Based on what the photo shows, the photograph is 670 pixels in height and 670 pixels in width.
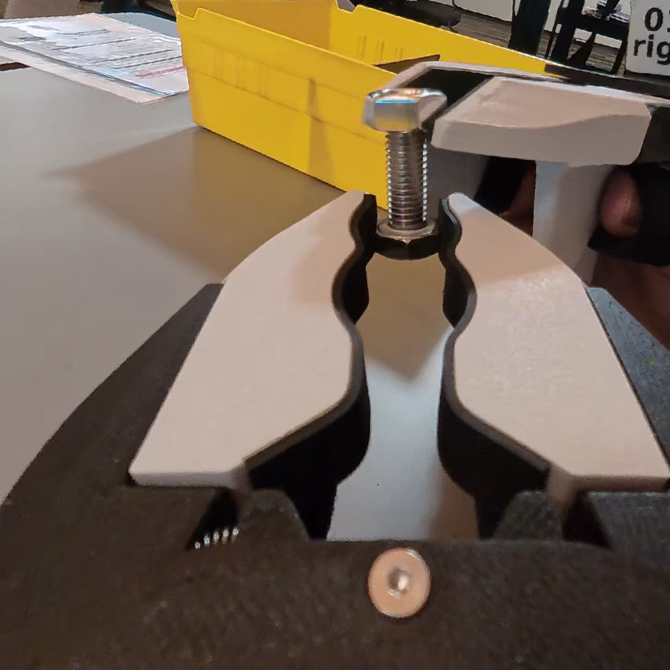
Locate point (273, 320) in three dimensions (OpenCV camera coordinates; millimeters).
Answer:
(-9, -4, 90)

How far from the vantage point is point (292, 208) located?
1.194 ft

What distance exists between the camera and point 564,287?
88 mm

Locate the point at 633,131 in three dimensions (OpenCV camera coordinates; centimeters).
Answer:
(7.3, -5.0, 10.9)

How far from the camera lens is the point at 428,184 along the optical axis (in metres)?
0.152

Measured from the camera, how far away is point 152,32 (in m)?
0.672

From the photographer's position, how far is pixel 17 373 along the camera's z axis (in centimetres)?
24.0

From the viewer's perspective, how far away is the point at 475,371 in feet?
0.252

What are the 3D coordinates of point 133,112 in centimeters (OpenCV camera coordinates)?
(-17.7, -20.6, 46.1)

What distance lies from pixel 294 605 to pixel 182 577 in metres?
0.012

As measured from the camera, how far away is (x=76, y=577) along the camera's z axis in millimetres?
65

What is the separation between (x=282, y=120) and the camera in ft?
1.246

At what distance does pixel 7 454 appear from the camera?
21.4cm
